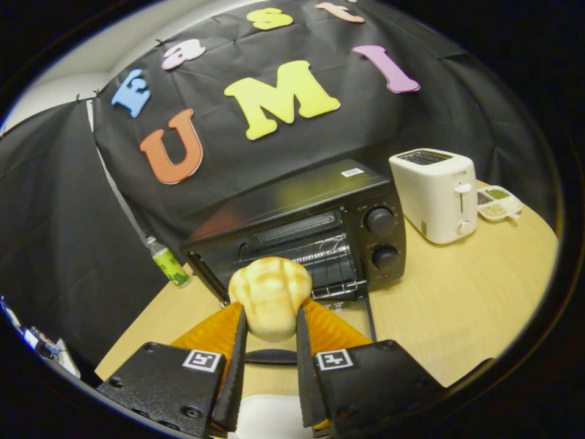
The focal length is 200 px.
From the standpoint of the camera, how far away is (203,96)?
1.818 feet

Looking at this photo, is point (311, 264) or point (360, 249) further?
point (311, 264)

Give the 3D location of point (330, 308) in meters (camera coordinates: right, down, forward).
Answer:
(0.066, 0.165, 0.286)

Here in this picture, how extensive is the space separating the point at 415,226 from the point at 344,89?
55.5 cm

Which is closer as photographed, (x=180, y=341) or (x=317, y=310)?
(x=180, y=341)

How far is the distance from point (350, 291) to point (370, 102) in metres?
0.66

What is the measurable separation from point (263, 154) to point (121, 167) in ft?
2.23

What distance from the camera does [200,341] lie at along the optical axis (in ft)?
0.23

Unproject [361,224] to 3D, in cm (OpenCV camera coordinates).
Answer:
(8.3, 0.6, 22.7)

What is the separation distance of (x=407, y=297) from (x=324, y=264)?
0.17m

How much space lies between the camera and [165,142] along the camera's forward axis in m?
0.61

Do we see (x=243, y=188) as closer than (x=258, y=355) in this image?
No

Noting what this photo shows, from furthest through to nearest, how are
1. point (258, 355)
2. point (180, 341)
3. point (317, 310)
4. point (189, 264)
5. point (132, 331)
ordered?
point (132, 331)
point (189, 264)
point (258, 355)
point (317, 310)
point (180, 341)

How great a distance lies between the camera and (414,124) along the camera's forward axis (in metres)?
0.53

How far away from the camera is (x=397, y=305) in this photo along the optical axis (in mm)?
238

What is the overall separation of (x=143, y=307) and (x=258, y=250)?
27.71 inches

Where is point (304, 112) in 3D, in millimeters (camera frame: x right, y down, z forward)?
(52, -409, 563)

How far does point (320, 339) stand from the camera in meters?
0.08

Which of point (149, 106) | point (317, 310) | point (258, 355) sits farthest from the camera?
point (149, 106)

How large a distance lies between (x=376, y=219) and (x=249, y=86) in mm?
690

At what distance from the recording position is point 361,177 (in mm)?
253

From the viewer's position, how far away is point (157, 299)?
0.46m

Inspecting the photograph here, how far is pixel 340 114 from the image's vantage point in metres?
0.55
